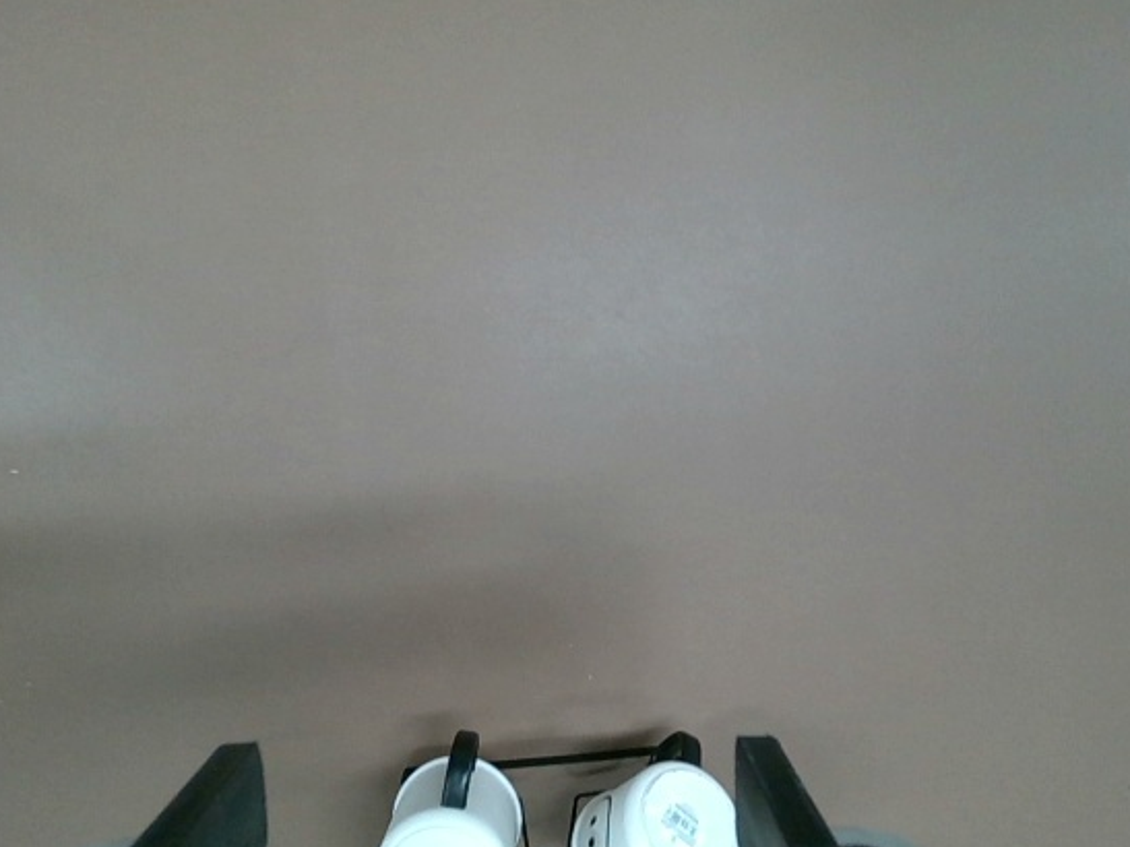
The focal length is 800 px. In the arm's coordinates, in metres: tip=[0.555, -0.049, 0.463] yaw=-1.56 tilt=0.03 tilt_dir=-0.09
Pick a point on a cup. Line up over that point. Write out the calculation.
Cup: at (455, 829)
Spot straight below the gripper: (533, 489)
Error right in the picture ≈ -0.051 m
Error up in the picture ≈ -0.200 m
Picture right, in the arm's axes = (cos(yaw), sin(yaw)) = (cos(-1.56), sin(-1.56)) = (0.011, -1.000)
Picture up, in the arm's axes = (-sin(yaw), cos(yaw)) = (1.000, 0.011)
Move = error right × picture right + error up × picture up = -0.051 × (0.011, -1.000) + (-0.200) × (1.000, 0.011) = (-0.201, 0.049) m
Goal = tip + move = (0.555, -0.049) + (-0.201, 0.049) = (0.354, 0.000) m
Distance to move = √((-0.201)² + 0.049²) = 0.207 m
Lined up before moving (within 0.02 m)? 0.207 ≥ 0.02, so no
